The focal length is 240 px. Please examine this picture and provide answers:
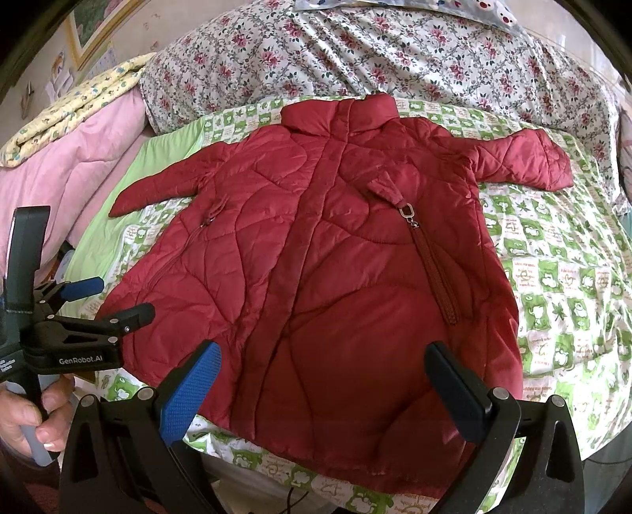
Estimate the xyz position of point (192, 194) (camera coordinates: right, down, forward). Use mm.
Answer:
(-275, -164, 452)

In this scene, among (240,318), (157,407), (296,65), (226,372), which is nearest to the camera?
(157,407)

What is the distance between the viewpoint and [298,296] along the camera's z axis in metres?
0.250

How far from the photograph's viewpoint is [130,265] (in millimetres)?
380

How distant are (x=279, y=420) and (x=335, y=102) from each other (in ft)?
1.973

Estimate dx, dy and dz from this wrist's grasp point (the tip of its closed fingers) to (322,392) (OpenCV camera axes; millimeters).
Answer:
(1, 56, 41)

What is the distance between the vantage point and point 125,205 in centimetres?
49.0

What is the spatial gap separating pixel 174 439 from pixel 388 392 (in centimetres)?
13.3

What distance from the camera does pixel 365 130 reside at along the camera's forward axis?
0.441 m

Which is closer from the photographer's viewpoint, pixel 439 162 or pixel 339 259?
pixel 339 259

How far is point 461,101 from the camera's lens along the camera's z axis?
42.8 cm

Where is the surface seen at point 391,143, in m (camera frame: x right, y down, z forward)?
(0.128, -0.230, 0.382)

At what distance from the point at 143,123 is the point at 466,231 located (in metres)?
1.050

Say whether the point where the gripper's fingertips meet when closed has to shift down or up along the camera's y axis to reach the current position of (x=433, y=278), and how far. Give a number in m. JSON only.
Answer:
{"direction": "up", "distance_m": 0.030}

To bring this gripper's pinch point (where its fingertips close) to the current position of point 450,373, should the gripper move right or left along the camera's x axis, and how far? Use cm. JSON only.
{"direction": "right", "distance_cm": 4.9}

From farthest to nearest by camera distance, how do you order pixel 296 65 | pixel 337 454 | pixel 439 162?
pixel 296 65, pixel 439 162, pixel 337 454

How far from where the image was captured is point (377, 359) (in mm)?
164

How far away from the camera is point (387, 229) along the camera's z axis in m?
0.268

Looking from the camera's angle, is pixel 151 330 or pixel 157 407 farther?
pixel 151 330

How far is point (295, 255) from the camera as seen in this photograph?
11.09 inches

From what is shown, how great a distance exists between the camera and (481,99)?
16.10 inches

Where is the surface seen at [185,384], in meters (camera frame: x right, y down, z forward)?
(-0.050, 0.043, 0.074)

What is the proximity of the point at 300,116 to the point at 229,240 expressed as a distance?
35.3 cm

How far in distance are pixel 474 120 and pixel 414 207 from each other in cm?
41.2

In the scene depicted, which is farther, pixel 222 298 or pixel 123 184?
pixel 123 184

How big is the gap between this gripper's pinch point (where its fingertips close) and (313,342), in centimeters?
7.7

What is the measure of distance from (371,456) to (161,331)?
25.1 centimetres
